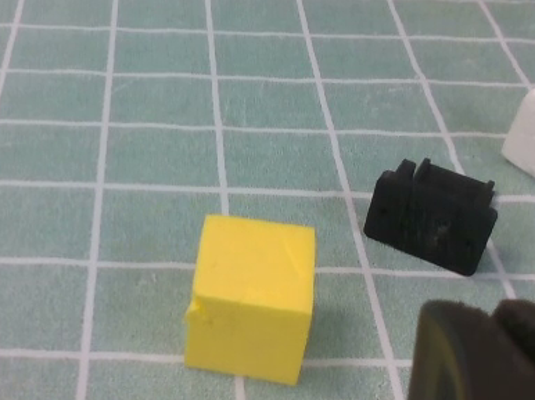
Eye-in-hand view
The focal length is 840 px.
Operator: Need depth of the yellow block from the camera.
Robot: Approximately 24.0 centimetres.
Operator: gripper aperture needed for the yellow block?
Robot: Approximately 3.4 centimetres.
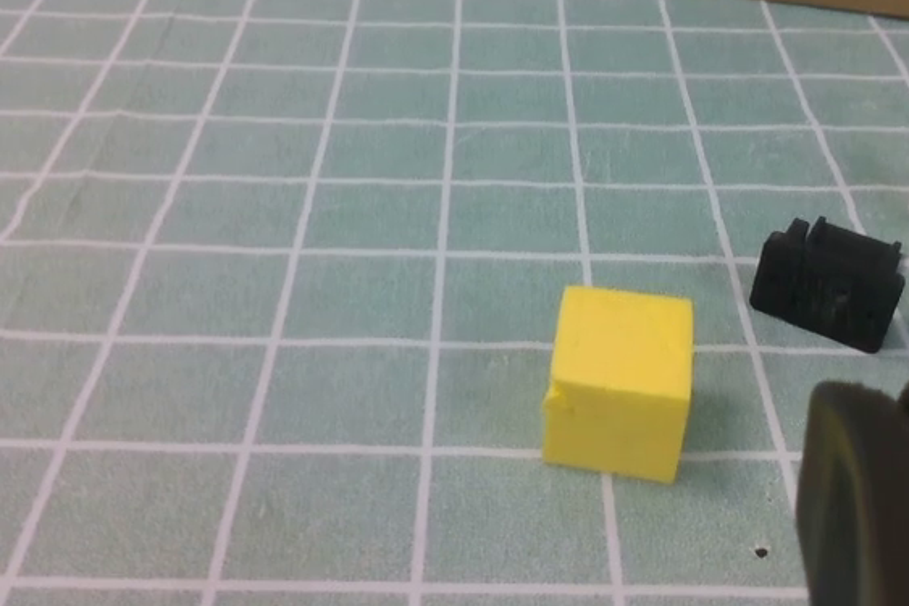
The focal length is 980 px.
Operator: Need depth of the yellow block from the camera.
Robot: Approximately 24.0 centimetres.
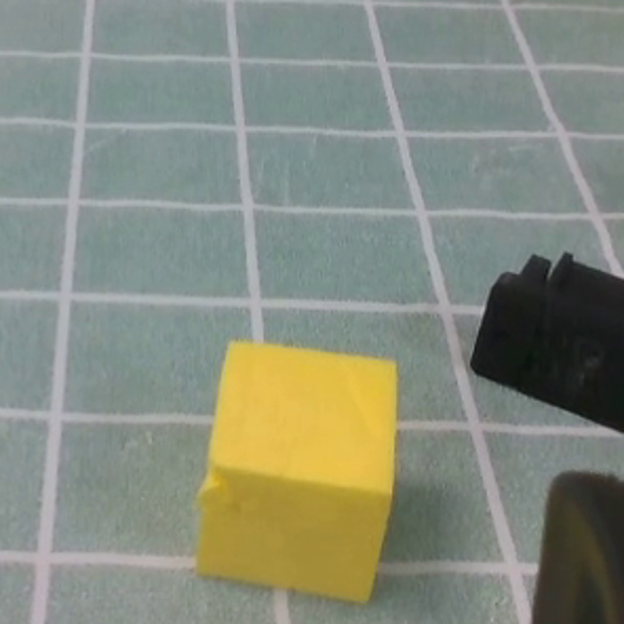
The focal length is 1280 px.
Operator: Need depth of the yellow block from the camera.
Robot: Approximately 23.7 centimetres.
